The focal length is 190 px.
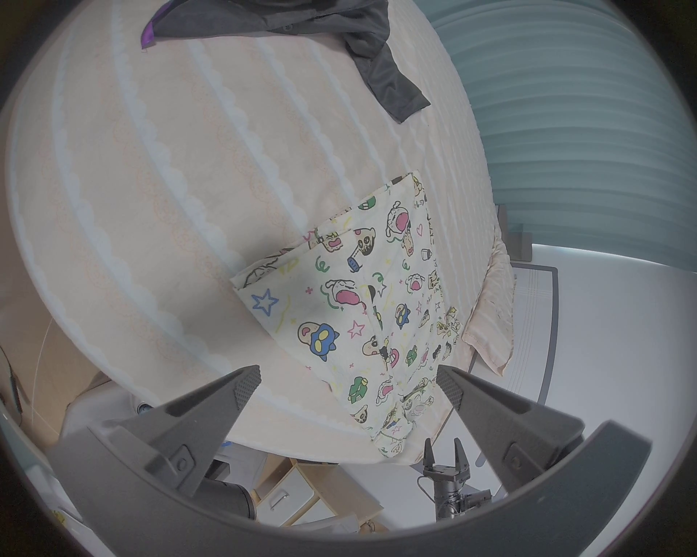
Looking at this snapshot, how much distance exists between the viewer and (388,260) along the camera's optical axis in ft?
0.87

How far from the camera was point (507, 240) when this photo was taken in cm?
124.7

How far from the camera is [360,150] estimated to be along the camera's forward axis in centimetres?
22.1

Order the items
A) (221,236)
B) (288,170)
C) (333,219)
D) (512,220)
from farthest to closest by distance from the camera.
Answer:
(512,220)
(333,219)
(288,170)
(221,236)

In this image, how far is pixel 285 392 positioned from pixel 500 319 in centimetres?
96.6

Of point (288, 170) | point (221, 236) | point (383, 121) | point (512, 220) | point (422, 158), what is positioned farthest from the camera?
point (512, 220)

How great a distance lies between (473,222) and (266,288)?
717 mm

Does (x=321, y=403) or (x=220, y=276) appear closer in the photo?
(x=220, y=276)

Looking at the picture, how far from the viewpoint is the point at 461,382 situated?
2.59 inches

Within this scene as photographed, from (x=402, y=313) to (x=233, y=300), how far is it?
265 mm

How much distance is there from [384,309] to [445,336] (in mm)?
323

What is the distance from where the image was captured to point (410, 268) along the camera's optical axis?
1.055ft

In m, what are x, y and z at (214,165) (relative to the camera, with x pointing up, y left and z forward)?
(0.096, 0.113, 0.124)

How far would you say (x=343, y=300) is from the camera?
0.728 ft

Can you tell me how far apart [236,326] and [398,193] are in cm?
27.3

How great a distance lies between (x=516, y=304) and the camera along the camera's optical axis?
0.94 metres

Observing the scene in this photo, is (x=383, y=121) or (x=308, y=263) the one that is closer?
(x=308, y=263)

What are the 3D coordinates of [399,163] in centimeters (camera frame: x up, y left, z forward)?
(19.2, -8.5, 27.5)

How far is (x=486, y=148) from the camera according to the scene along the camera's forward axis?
945mm

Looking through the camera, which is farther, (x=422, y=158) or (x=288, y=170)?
(x=422, y=158)

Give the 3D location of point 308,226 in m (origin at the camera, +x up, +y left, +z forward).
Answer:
(0.055, 0.042, 0.191)

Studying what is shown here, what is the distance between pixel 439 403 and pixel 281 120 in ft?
3.13

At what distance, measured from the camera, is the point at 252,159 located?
143mm
